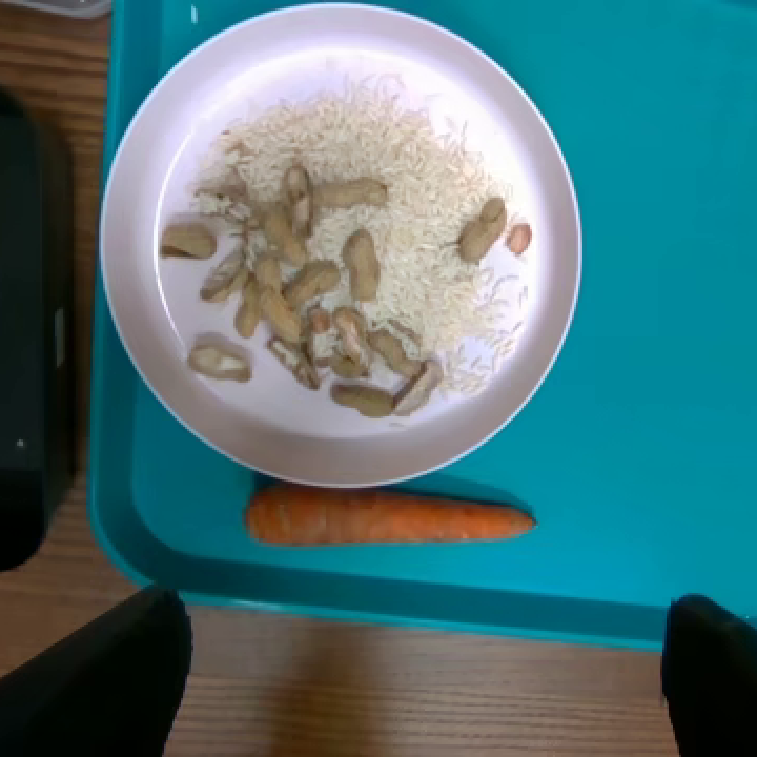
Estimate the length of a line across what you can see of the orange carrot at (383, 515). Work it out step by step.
Real size: about 12.4 cm
Endpoints: (247, 515), (526, 515)
Size in pixels = 526 - 247 = 279 px
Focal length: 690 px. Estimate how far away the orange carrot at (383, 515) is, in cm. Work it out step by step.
Distance from the camera = focal length * real size / size in pixels = 690 * 12.4 / 279 = 30.7 cm
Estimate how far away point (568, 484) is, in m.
0.323
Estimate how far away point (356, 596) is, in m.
0.324
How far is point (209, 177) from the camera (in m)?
0.265
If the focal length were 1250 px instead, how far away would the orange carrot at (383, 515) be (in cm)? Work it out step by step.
Distance from the camera = focal length * real size / size in pixels = 1250 * 12.4 / 279 = 55.6 cm
